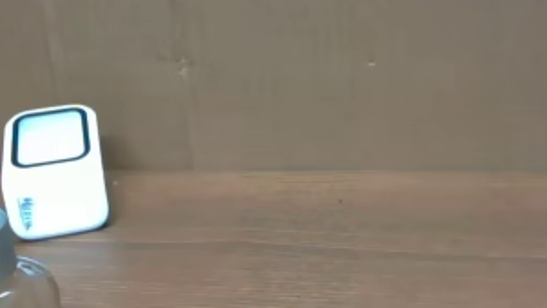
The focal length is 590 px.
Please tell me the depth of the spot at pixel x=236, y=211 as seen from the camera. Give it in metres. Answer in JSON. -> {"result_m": 0.560}
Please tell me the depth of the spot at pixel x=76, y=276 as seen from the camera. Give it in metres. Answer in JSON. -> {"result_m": 0.466}
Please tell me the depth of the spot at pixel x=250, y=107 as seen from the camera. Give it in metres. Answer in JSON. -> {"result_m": 0.625}
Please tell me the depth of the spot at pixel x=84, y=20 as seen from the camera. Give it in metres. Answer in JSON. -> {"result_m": 0.613}
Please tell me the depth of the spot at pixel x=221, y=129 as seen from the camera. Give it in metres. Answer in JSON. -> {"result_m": 0.639}
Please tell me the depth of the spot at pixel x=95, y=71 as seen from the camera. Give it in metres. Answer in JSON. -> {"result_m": 0.633}
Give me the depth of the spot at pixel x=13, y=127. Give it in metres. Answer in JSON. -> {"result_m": 0.559}
